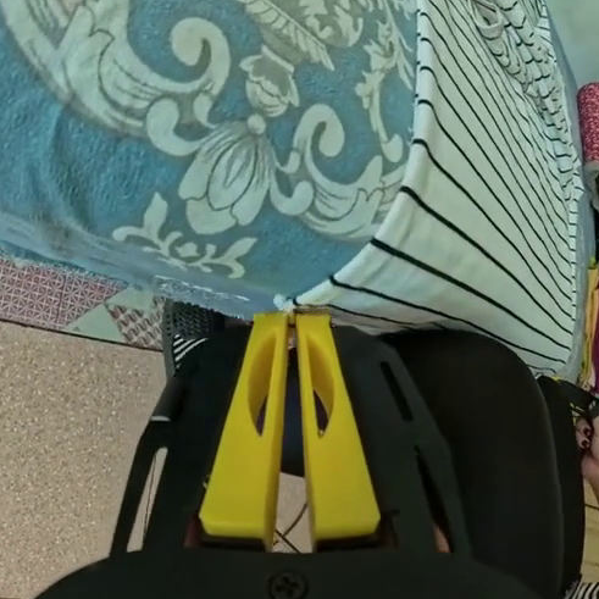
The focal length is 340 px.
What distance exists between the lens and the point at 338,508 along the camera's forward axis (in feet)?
0.203

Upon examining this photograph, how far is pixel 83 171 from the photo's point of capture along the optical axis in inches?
3.92

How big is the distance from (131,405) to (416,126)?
0.744 m

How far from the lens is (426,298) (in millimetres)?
215

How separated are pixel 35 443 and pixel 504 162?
884mm

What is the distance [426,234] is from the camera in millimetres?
178

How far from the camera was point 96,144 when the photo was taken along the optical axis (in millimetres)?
95

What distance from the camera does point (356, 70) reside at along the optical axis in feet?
0.467

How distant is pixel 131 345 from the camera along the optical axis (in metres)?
0.677

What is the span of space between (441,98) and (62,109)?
0.654 ft

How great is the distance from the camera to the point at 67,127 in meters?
0.087

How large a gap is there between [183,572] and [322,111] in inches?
6.00

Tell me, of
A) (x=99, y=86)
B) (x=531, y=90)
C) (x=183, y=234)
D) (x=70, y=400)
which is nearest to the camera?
(x=99, y=86)

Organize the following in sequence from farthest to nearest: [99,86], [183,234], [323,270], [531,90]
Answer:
[531,90]
[323,270]
[183,234]
[99,86]

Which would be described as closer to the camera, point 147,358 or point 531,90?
point 531,90

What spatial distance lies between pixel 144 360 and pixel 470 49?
75.6cm

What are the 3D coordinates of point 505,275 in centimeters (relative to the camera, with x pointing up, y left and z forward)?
(2.3, -17.1, 25.7)

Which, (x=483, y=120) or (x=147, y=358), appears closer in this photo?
(x=483, y=120)

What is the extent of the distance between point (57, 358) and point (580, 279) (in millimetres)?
1253

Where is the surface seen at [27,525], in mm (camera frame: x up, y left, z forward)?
(-486, 604, 503)

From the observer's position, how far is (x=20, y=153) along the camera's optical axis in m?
0.085

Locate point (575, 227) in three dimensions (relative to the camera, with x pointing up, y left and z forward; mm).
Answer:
(162, -576, 581)
